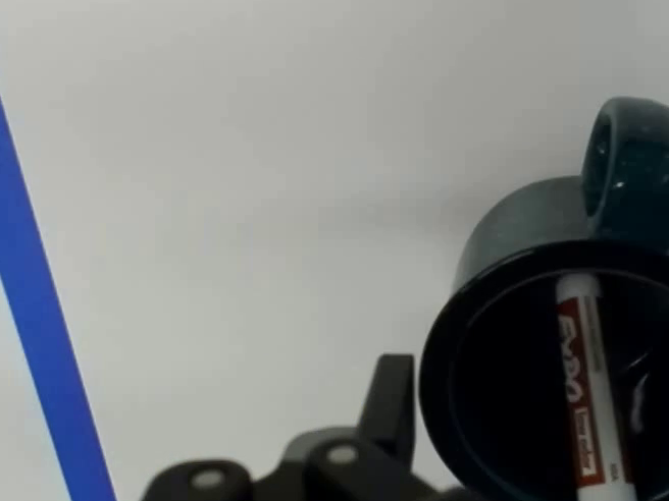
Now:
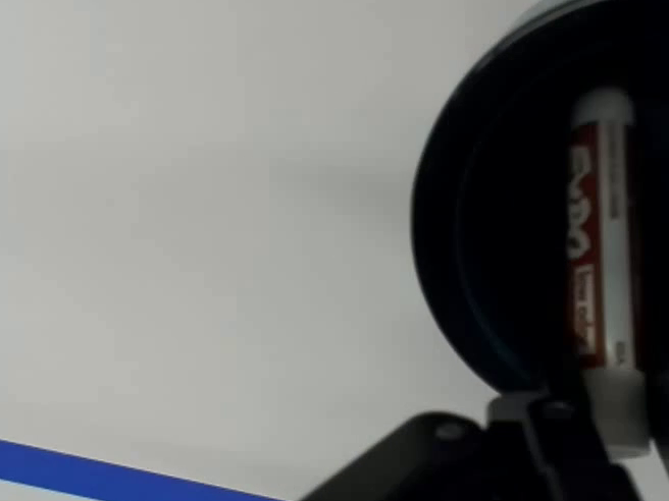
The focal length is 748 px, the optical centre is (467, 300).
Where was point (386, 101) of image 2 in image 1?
[391, 302]
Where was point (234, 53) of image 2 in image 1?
[275, 295]
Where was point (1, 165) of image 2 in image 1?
[126, 409]
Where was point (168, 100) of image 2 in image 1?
[236, 337]
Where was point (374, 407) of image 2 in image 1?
out of view
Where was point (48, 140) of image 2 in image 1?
[156, 384]
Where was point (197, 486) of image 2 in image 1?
out of view
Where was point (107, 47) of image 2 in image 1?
[186, 312]
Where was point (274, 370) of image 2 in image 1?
out of view
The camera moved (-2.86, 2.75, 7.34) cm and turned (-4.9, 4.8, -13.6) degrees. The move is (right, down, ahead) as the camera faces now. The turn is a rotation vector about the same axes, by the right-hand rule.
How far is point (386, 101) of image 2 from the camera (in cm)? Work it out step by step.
Same point in image 1: (391, 302)
Lens distortion: small
Without the rotation = (391, 302) rotated by (4.9, -4.8, 13.6) degrees = (336, 212)
Parallax in y = 212 - 101 = 111 px
Pixels from centre = 212 - 300 = -88 px
Depth = (focal length · move down - pixels from centre · move ahead) / parallax = (748 · 2.75 - (-88) · 7.34) / 111 = (2057 - (-645.92)) / 111 = 2702.92 / 111 = 24.4 cm
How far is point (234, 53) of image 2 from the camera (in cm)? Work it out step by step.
Same point in image 1: (275, 295)
Lens distortion: small
Without the rotation = (275, 295) rotated by (4.9, -4.8, 13.6) degrees = (220, 176)
Parallax in y = 176 - 53 = 123 px
Pixels from centre = 176 - 300 = -124 px
Depth = (focal length · move down - pixels from centre · move ahead) / parallax = (748 · 2.75 - (-124) · 7.34) / 123 = (2057 - (-910.16)) / 123 = 2967.16 / 123 = 24.1 cm
